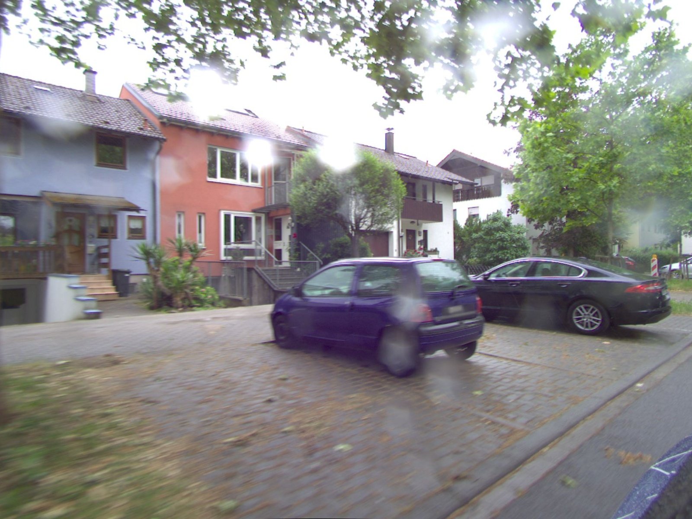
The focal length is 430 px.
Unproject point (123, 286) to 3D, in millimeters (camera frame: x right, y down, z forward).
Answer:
(-7628, 892, 14307)

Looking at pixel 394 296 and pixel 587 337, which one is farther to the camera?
pixel 587 337

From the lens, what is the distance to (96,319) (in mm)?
8904

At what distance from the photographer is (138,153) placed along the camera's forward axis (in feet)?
52.3

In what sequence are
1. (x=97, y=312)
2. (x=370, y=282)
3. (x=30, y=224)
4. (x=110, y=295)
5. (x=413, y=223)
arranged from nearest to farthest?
(x=370, y=282) → (x=97, y=312) → (x=110, y=295) → (x=30, y=224) → (x=413, y=223)

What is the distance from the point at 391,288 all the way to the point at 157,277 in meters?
8.28

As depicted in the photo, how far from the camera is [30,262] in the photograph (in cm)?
1306

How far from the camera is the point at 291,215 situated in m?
18.4

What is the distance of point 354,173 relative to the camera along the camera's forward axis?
1542 cm

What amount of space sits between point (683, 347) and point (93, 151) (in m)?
17.1

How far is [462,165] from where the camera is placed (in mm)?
40606

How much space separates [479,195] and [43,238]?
35.1 m

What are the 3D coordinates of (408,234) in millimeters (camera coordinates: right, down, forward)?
(3567, -1407, 25191)

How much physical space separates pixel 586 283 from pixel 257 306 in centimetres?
748

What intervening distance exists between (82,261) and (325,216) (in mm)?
8811

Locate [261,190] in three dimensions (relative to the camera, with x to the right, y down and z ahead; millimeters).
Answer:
(-3938, -3069, 19643)

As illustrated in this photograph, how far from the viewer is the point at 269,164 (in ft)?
65.5

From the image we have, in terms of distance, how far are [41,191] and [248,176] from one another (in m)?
8.10

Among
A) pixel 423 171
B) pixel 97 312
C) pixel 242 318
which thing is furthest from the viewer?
pixel 423 171

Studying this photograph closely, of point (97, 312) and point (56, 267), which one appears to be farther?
point (56, 267)

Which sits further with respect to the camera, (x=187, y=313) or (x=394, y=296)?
(x=187, y=313)

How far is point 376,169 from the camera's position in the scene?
16.3m

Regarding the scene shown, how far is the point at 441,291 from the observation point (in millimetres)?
5381
